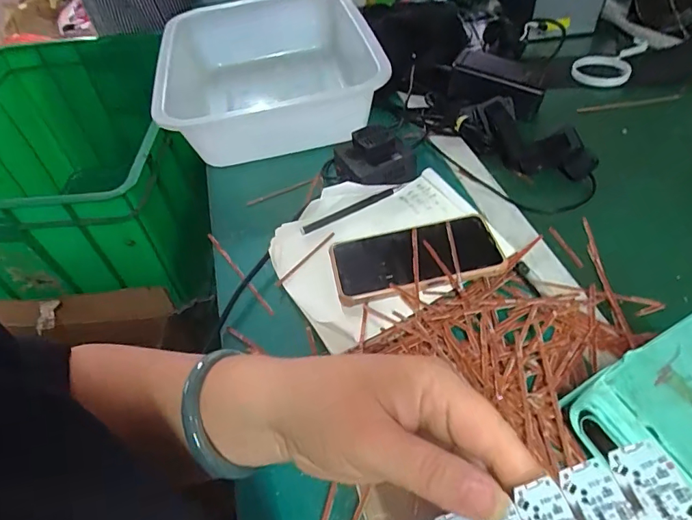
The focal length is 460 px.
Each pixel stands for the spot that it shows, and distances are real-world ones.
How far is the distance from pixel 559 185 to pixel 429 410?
438mm

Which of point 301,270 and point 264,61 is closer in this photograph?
point 301,270

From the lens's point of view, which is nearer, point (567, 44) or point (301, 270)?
point (301, 270)

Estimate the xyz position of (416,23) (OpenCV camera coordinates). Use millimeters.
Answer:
(111, -374, 721)

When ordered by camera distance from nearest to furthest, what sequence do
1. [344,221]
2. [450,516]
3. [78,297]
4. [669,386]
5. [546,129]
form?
1. [450,516]
2. [669,386]
3. [344,221]
4. [546,129]
5. [78,297]

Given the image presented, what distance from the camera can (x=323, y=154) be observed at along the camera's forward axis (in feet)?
2.07

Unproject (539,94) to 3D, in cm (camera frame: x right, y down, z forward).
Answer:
(26.0, -22.2, 61.3)

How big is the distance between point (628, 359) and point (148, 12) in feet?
5.01

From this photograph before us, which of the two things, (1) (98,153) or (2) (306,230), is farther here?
(1) (98,153)

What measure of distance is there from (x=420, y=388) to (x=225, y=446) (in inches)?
4.52

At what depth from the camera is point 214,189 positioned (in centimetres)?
64.2

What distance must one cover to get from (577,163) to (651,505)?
1.518 feet

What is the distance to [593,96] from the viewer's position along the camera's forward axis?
654mm

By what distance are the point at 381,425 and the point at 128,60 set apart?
1189 mm

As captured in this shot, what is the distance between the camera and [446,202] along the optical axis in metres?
0.52

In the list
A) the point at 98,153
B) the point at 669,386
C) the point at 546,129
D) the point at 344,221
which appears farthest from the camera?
the point at 98,153

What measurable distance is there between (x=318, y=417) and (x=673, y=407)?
0.25 meters

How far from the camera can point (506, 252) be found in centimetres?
45.7

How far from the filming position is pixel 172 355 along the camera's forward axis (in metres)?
0.30

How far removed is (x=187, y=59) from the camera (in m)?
0.89

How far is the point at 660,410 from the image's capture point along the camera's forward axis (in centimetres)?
30.3

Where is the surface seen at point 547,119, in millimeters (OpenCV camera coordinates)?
(274, -191, 620)

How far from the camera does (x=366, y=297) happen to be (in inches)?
16.96
